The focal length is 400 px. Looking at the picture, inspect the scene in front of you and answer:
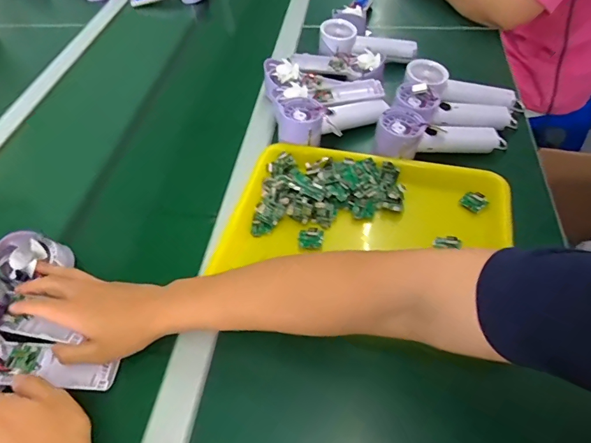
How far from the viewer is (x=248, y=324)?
1.227ft

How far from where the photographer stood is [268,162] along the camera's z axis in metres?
0.566

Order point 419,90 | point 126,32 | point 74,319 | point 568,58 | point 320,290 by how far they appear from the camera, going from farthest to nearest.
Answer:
1. point 126,32
2. point 568,58
3. point 419,90
4. point 74,319
5. point 320,290

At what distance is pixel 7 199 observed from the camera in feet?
3.007

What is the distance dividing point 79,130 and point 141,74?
0.629 feet

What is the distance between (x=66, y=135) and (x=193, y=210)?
324 mm

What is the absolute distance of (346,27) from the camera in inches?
27.22

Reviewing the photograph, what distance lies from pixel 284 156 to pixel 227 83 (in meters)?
0.495

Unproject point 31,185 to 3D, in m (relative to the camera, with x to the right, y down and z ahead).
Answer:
(-0.594, -0.082, 0.933)

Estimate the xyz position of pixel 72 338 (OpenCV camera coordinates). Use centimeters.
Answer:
(-22.6, 11.9, 41.9)

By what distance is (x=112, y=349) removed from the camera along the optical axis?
40.5cm

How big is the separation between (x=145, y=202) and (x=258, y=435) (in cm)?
62.5

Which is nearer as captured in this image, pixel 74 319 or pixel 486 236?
pixel 74 319

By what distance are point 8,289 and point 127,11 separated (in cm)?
71.9

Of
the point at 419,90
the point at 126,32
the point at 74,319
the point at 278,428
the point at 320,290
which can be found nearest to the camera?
the point at 320,290

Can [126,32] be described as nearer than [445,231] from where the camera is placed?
No

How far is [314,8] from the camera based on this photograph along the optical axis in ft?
3.971

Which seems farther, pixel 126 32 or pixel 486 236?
pixel 126 32

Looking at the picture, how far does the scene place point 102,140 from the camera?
960 millimetres

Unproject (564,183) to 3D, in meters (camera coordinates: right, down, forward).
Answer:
(0.692, -0.097, 1.004)

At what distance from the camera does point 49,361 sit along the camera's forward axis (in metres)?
0.431

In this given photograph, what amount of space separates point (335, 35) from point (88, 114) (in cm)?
59.1

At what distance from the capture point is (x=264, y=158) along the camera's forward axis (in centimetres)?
56.5
